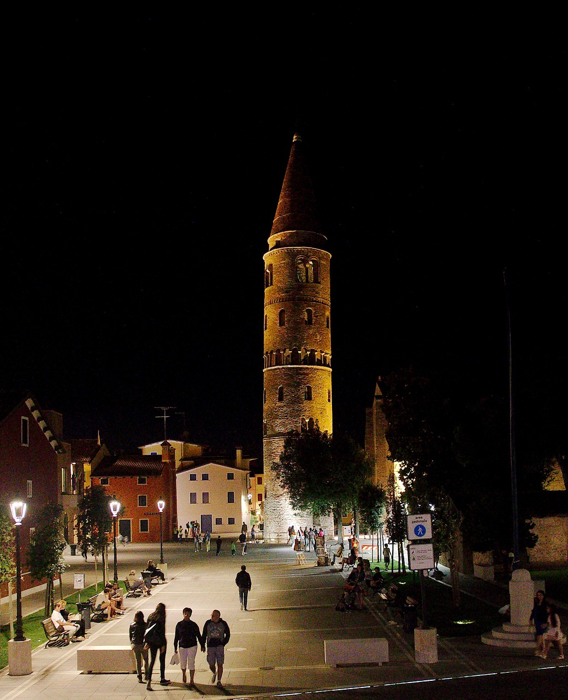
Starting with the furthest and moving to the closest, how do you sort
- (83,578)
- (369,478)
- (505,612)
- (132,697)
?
(369,478), (83,578), (505,612), (132,697)

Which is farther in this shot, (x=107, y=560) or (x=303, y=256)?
(x=303, y=256)

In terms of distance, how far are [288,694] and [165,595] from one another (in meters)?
16.3

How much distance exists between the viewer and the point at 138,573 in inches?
1582

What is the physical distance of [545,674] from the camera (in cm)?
1595

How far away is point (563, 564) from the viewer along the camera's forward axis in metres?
34.9

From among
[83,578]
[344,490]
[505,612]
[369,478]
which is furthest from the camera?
[369,478]

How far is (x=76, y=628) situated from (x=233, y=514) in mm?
56306

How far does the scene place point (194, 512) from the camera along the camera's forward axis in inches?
3034

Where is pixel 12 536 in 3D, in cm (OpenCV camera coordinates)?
(-944, 648, 2619)

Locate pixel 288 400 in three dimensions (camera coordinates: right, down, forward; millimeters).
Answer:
(368, 4543, 67625)

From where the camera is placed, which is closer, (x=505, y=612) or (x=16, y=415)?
(x=505, y=612)

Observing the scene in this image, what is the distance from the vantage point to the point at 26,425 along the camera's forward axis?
116 feet

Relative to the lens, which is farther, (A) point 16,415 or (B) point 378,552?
(B) point 378,552

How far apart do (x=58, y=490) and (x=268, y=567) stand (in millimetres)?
12520

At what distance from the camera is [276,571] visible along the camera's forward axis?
40.0 m

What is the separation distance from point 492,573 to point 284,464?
31562 millimetres

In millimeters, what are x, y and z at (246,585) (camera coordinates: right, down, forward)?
(-1276, 8036, 25641)

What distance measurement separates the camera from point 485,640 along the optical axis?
19156 mm

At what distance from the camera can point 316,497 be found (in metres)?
56.1

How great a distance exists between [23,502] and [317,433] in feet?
147

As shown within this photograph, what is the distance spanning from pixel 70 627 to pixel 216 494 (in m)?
56.4

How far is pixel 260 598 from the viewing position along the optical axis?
29188 mm
